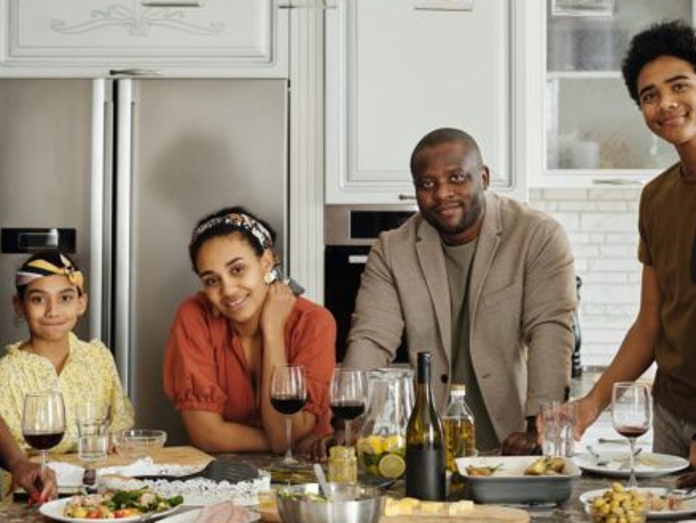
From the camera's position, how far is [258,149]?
408cm

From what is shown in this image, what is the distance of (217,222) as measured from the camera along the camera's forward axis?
2943 mm

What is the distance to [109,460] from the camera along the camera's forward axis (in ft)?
8.08

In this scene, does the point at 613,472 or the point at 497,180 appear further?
the point at 497,180

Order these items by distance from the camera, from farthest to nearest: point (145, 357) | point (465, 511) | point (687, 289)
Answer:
point (145, 357) > point (687, 289) > point (465, 511)

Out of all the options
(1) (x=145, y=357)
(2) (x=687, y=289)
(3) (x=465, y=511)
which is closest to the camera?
(3) (x=465, y=511)

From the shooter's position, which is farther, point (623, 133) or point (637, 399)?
point (623, 133)

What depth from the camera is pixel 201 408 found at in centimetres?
282

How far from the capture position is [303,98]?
413 centimetres

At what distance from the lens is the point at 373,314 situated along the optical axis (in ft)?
10.1

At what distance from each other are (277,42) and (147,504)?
2.38 metres

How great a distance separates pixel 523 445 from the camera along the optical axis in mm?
2451

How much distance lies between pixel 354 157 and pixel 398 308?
3.80 feet

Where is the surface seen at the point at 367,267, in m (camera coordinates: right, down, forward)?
(0.05, 0.01, 3.18)

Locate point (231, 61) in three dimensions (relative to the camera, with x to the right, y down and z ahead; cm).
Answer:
(-40, -68, 413)

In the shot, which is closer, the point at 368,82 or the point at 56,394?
the point at 56,394

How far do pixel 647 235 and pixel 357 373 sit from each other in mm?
1069

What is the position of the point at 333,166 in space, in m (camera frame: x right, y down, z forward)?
(-0.05, -0.32, 4.14)

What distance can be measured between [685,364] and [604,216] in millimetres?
1919

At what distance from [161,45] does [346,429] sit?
6.97 ft

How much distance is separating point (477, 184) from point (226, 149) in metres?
1.30

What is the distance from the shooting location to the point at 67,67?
4141 millimetres

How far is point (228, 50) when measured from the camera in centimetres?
413
